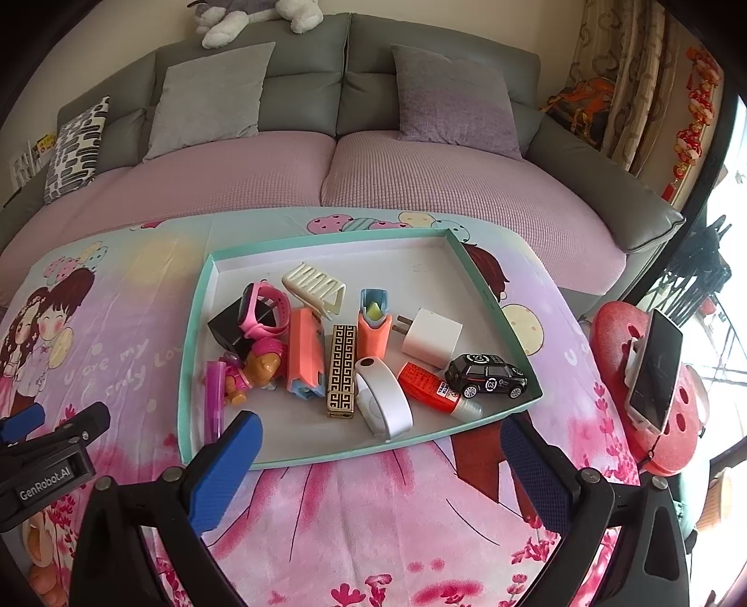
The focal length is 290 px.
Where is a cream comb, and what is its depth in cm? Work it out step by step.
Position in the image: (315, 285)
Edge pixels: (304, 303), (327, 273)
Apparent size = √((327 − 304)² + (303 − 273)²) = 38 px
True size ≈ 3.3 cm
Depth = focal length × true size ÷ apparent size = 290 × 3.3 ÷ 38 = 25.2 cm
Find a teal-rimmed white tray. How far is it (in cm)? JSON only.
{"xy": [327, 243], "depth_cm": 31.3}
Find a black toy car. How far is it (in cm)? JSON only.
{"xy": [486, 381], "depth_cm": 21.3}
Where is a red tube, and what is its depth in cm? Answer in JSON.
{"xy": [432, 390], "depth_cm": 21.7}
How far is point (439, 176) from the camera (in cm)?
51.2
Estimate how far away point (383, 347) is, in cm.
21.3
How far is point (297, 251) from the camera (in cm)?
31.0
